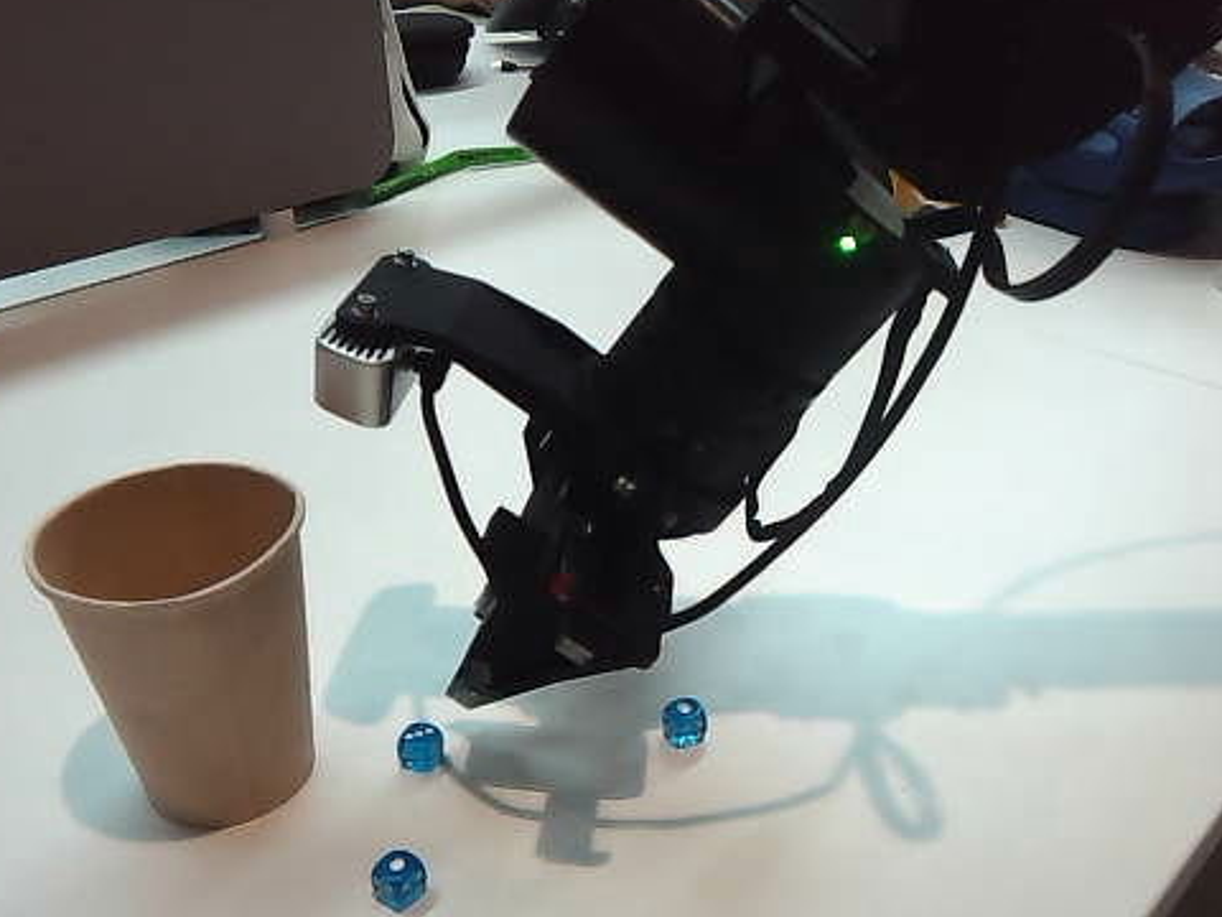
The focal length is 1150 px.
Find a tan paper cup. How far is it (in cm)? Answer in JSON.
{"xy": [166, 566], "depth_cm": 36.3}
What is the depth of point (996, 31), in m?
0.26
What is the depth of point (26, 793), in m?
0.37
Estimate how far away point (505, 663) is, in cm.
36.0
